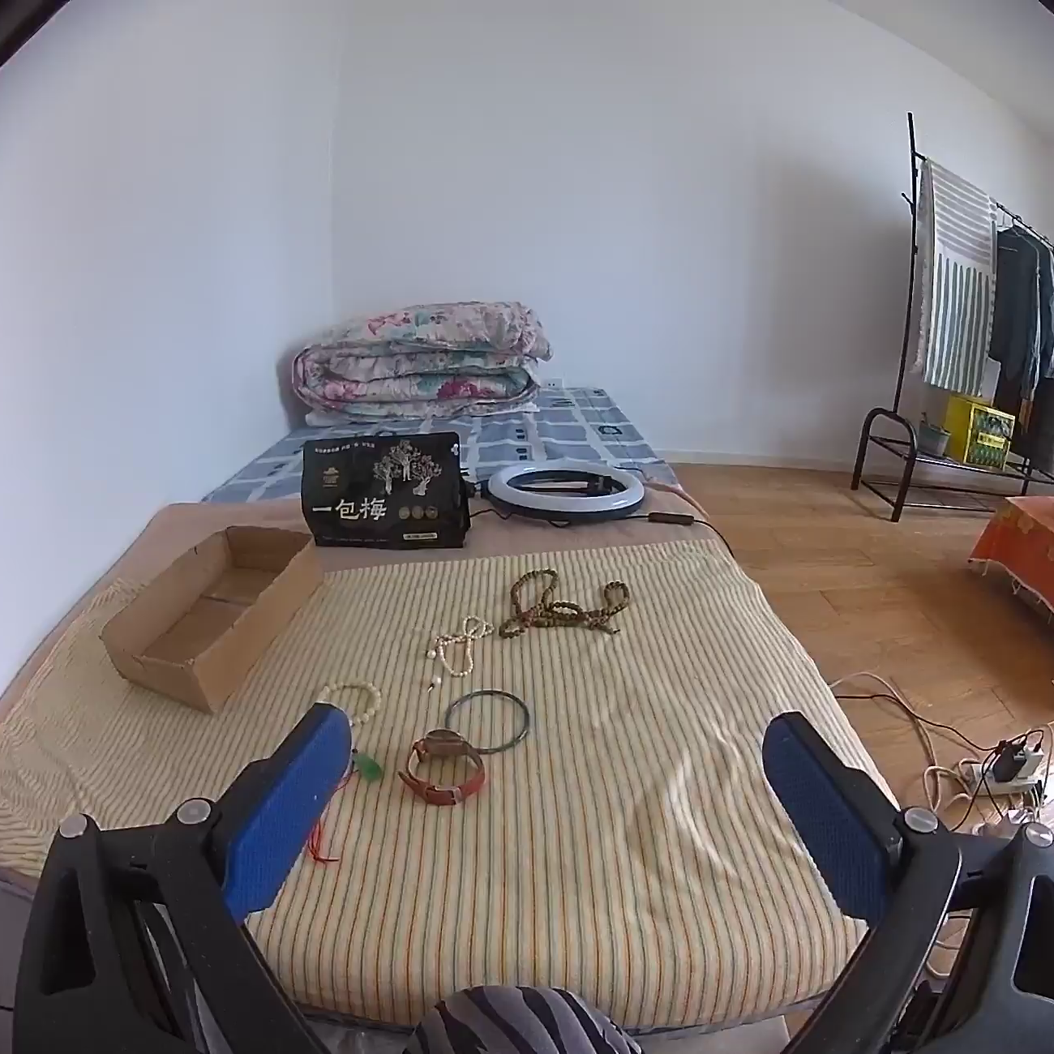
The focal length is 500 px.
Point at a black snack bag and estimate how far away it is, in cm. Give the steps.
Pixel: (385, 490)
Endpoints: (383, 434), (387, 549)
Apparent span = √((387 − 383)² + (549 − 434)²) = 115 px
Real span ≈ 15.7 cm
Depth = focal length × real span / apparent span = 500 × 15.7 / 115 = 68.3 cm
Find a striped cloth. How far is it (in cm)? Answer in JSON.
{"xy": [548, 844], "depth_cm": 30.4}
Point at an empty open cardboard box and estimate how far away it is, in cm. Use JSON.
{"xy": [212, 615], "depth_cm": 50.1}
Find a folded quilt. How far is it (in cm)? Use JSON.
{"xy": [418, 357], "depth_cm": 128.4}
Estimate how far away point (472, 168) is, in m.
1.374
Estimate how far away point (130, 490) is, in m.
0.651
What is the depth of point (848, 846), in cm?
6.3
